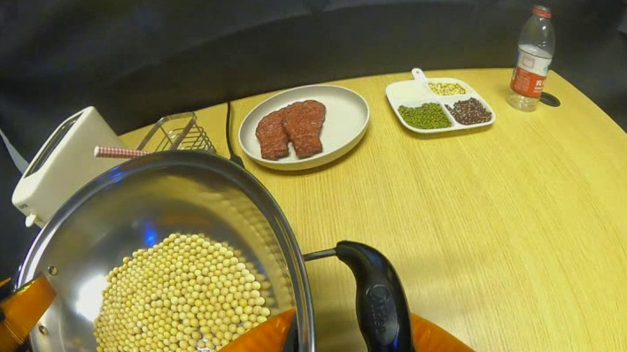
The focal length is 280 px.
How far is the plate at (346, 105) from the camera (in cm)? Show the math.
Actual span ≈ 20.9 cm
Opposite edges: (238, 141), (369, 114)
Span in pixels = √((369 − 238)² + (141 − 114)²) = 134 px
Depth = focal length × actual span ÷ span in pixels = 280 × 20.9 ÷ 134 = 43.7 cm
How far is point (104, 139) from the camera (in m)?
0.336
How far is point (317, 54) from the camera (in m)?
0.474
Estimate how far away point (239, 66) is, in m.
0.470
